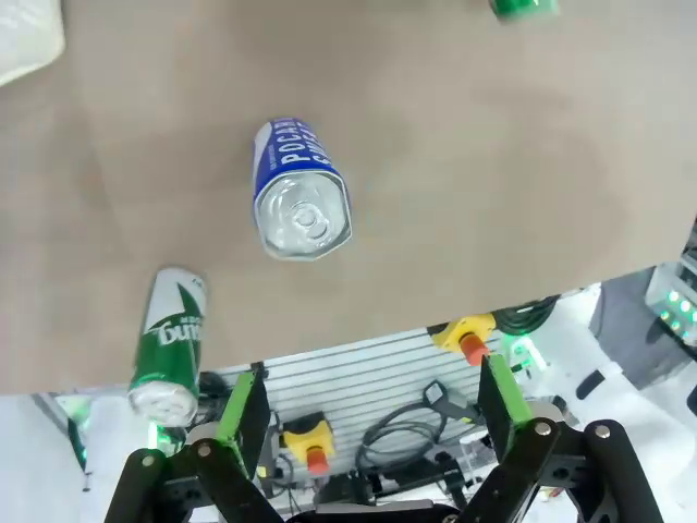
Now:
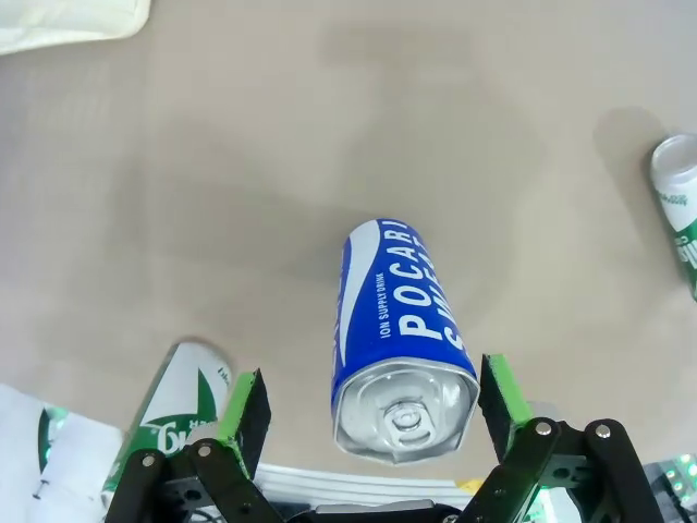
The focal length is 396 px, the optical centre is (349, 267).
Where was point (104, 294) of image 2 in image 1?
[89, 260]
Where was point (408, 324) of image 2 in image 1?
[287, 158]
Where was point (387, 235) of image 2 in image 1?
[276, 126]
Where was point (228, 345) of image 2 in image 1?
[194, 261]
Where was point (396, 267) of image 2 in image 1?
[282, 138]
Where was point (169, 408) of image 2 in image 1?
[162, 313]
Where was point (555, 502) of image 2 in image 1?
[539, 345]
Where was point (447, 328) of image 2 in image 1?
[315, 156]
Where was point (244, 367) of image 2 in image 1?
[212, 275]
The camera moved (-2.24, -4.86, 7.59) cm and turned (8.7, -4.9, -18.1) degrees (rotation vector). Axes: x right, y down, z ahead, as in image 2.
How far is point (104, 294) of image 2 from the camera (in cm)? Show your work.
In image 1: (89, 260)
Lens distortion: too large to triangulate
Depth by eye ≈ 25.6 cm
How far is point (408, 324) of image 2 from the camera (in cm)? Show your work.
In image 1: (287, 158)
Lens distortion: small
With the camera's turn undone = (287, 158) rotated by (-8.7, 4.9, 18.1) degrees = (348, 212)
Parallax in y = 212 - 324 = -112 px
Pixels from centre = 212 - 267 = -55 px
Depth = (focal length * move down - pixels from centre * move ahead) / parallax = (396 * (-4.86) - (-55) * 7.59) / (-112) = (-1924.56 - (-417.45)) / (-112) = -1507.11 / (-112) = 13.5 cm
